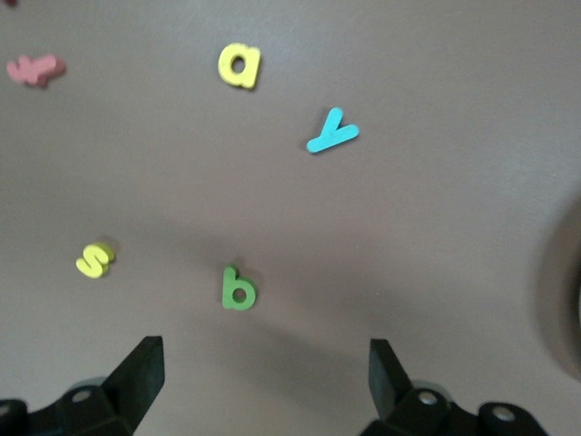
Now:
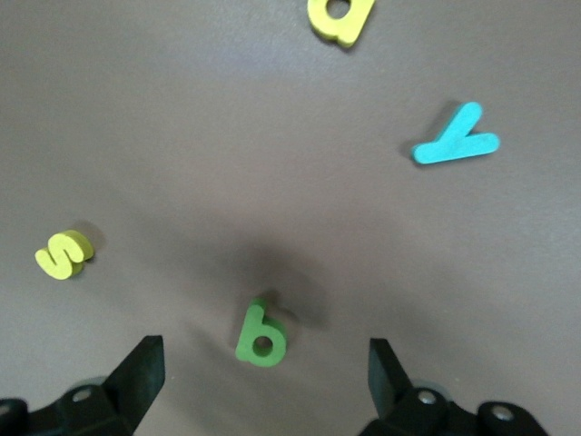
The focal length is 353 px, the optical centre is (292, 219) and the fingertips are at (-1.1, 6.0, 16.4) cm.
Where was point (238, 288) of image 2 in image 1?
[216, 259]
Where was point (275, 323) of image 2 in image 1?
[245, 278]
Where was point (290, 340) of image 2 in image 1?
[257, 288]
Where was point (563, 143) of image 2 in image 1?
[400, 121]
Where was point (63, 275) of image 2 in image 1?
[96, 274]
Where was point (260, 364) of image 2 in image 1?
[240, 308]
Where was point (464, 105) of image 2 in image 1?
[330, 110]
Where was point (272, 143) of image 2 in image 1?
[217, 159]
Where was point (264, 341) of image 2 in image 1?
[239, 292]
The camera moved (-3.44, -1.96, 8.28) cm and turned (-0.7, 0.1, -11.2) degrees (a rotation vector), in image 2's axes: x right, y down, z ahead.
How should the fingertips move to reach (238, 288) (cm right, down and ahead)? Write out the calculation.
Match in image 1: (216, 259)
Lens distortion: small
With the camera's turn undone = (216, 259) rotated by (0.7, -0.1, 11.2) degrees = (210, 239)
Disparity in y = 239 - 288 = -49 px
Pixels from centre = 239 - 219 = 20 px
Depth = (focal length * move down - pixels from centre * move ahead) / disparity = (353 * (-1.96) - 20 * 8.28) / (-49) = (-691.88 - 165.6) / (-49) = -857.48 / (-49) = 17.5 cm
Right of the camera = (x - centre x) * depth / focal length = (238 - 292) * 17.5 / 353 = -2.7 cm
Down from the camera = (y - centre y) * depth / focal length = (288 - 219) * 17.5 / 353 = 3.4 cm
Offset = (right, down, depth) - fingertips = (-2.7, 3.4, 17.5) - (-1.1, 6.0, 16.4) = (-1.6, -2.6, 1.1) cm
Would closing now pinch that exact spot? no
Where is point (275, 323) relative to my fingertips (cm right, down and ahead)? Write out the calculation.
Match in image 1: (245, 278)
Lens distortion: small
With the camera's turn undone = (245, 278) rotated by (0.7, -0.1, 11.2) degrees = (234, 263)
Disparity in y = 263 - 323 = -60 px
Pixels from centre = 263 - 219 = 44 px
Depth = (focal length * move down - pixels from centre * move ahead) / disparity = (353 * (-1.96) - 44 * 8.28) / (-60) = (-691.88 - 364.32) / (-60) = -1056.2 / (-60) = 17.6 cm
Right of the camera = (x - centre x) * depth / focal length = (275 - 292) * 17.6 / 353 = -0.8 cm
Down from the camera = (y - centre y) * depth / focal length = (323 - 219) * 17.6 / 353 = 5.2 cm
Offset = (right, down, depth) - fingertips = (-0.8, 5.2, 17.6) - (-1.1, 6.0, 16.4) = (0.3, -0.8, 1.2) cm
Would closing now pinch that exact spot? maybe
